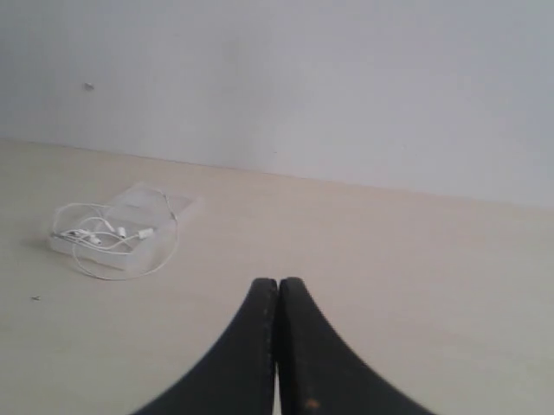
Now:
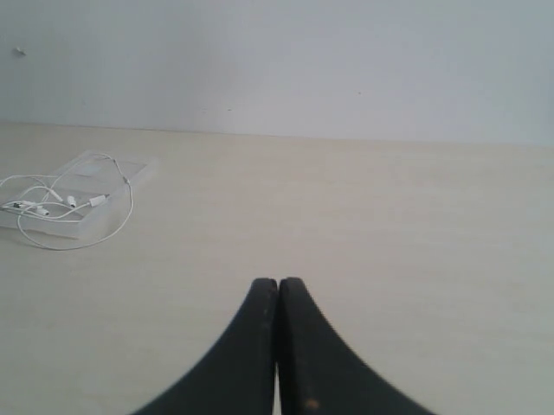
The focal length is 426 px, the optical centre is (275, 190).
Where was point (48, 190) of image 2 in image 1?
[102, 220]
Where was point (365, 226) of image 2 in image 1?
[402, 284]
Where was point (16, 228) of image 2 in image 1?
[71, 255]
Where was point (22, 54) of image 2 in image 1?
[91, 87]
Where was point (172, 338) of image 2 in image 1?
hidden
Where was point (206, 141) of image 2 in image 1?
[250, 181]
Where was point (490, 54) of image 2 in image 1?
[540, 120]
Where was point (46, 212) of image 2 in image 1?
[98, 241]
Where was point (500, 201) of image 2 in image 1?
[544, 272]
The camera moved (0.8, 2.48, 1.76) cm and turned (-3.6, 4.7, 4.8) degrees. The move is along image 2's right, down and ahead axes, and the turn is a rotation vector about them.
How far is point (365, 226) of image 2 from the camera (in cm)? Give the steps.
Match in image 1: (402, 284)
Lens distortion: small
Corrected for the turn = (402, 284) rotated by (3.6, -4.7, -4.8) degrees = (370, 246)
Disparity in y = 246 - 226 = 20 px
Pixels from centre = 246 - 190 = 56 px
Depth = (focal length · move down - pixels from centre · move ahead) / disparity = (426 · 2.48 - 56 · 1.76) / 20 = (1056.48 - 98.56) / 20 = 957.92 / 20 = 47.9 cm
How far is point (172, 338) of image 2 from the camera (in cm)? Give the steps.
Match in image 1: hidden, so can't triangulate
Estimated depth ≈ 34.9 cm
